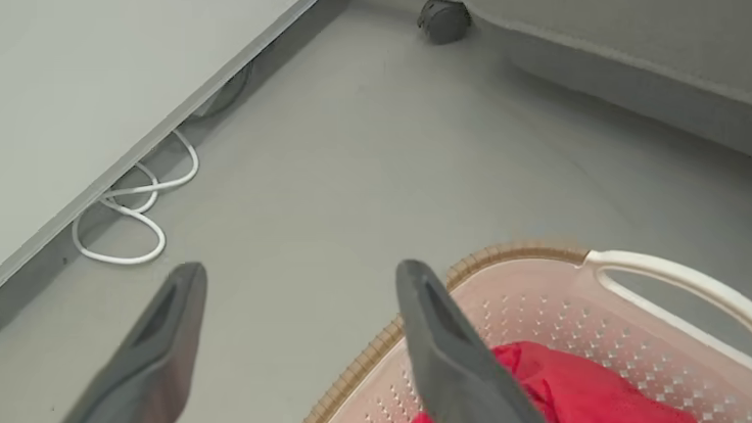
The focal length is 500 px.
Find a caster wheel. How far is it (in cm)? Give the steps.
Pixel: (444, 16)
Edge pixels: (418, 17), (468, 27)
Span in pixels = sqrt((468 - 418)**2 + (27 - 17)**2) = 51 px
True span ~ 6.7 cm
Distance from the camera = focal length * true span / span in pixels = 500 * 6.7 / 51 = 65.7 cm
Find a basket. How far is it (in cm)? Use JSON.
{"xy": [535, 292], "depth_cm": 32.7}
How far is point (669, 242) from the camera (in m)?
0.440
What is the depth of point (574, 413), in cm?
29.9
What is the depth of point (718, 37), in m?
0.340
